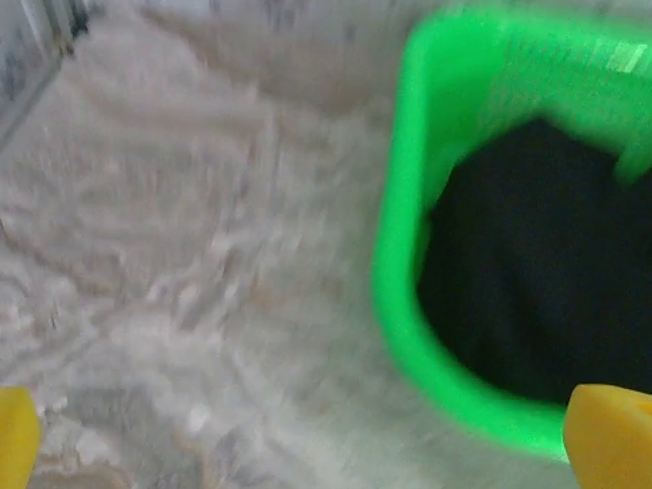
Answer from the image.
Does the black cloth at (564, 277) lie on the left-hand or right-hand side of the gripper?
right
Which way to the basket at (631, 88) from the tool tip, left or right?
right
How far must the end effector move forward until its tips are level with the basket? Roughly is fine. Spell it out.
twenty-eight centimetres
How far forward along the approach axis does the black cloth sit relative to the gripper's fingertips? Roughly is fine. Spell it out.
fourteen centimetres
